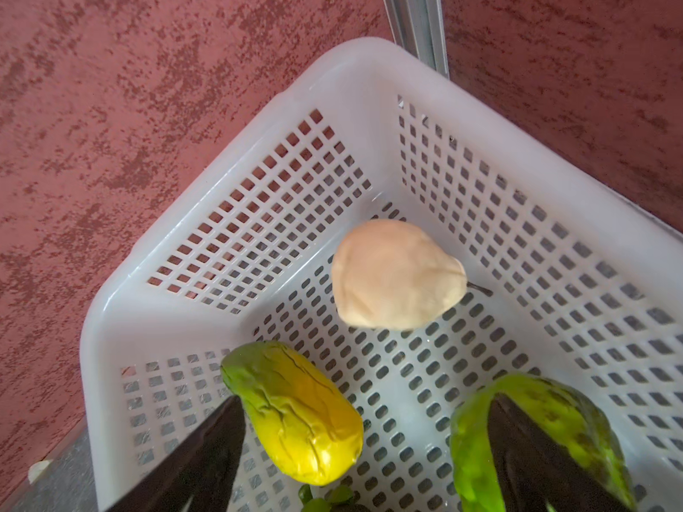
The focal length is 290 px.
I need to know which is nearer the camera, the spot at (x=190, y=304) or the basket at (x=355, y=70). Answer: basket at (x=355, y=70)
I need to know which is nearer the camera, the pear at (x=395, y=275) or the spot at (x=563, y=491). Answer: spot at (x=563, y=491)
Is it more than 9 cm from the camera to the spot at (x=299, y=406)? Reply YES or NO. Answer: YES
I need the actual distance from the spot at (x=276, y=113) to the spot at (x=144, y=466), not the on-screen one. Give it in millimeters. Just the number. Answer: 207
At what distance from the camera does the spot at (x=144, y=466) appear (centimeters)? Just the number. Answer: 17.4
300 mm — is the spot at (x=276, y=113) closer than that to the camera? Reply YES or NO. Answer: YES
